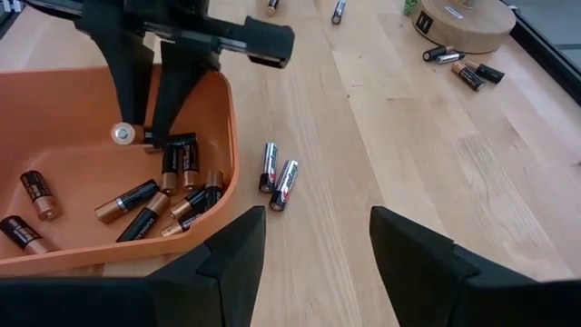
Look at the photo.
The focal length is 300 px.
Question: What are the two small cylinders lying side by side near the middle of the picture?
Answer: They are batteries.

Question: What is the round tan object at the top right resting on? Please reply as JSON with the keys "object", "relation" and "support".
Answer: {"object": "round tan object", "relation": "on", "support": "light wooden surface"}

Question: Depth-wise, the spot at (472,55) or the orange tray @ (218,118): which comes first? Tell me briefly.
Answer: The orange tray @ (218,118), by the look of it.

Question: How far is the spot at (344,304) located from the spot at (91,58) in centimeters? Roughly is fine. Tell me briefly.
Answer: It's about 40 centimetres.

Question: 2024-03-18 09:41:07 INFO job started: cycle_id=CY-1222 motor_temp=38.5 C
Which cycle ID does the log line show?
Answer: The cycle ID is CY-1222.

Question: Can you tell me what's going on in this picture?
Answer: A black gripper is holding a battery over an orange bin of batteries, with more batteries scattered on a light wooden surface.

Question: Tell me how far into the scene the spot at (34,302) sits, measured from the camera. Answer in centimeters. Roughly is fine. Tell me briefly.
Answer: Somewhere near 4 centimetres.

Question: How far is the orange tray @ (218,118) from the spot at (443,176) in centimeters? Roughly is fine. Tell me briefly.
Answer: About 23 centimetres apart.

